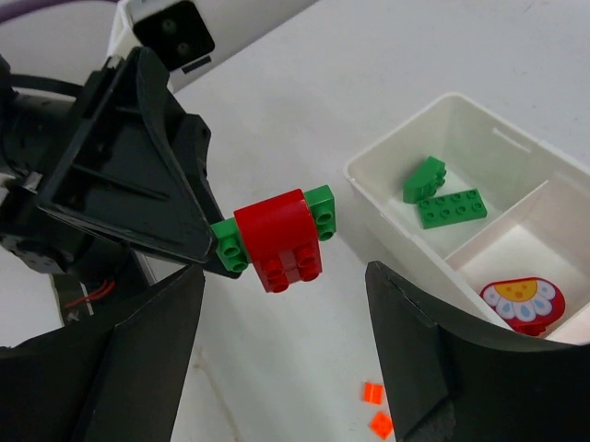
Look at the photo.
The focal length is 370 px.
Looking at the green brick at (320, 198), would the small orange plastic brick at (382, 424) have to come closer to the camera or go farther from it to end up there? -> closer
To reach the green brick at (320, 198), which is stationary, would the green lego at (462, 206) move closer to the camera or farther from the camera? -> closer
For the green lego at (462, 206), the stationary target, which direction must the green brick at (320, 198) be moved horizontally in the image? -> right
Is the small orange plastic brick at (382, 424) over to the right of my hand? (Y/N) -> Y
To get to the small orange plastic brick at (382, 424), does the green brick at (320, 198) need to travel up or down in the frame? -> down
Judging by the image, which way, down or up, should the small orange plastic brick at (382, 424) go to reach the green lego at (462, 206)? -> up
